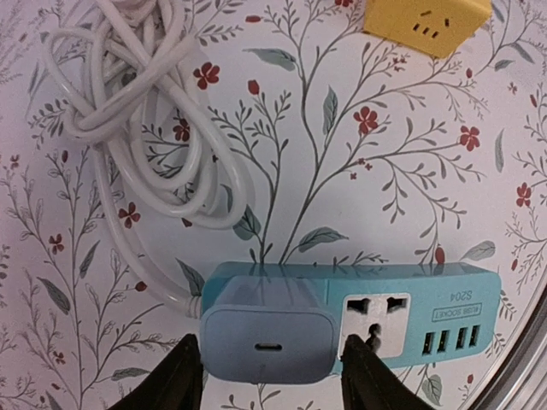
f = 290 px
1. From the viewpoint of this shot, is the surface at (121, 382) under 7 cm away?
no
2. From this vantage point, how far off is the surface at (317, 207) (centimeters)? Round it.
about 15 cm
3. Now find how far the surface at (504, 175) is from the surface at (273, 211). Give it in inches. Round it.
about 6 in
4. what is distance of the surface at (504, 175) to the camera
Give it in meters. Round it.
about 0.15 m
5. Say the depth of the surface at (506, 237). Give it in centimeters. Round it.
about 15 cm
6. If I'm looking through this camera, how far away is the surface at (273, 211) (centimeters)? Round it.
about 15 cm
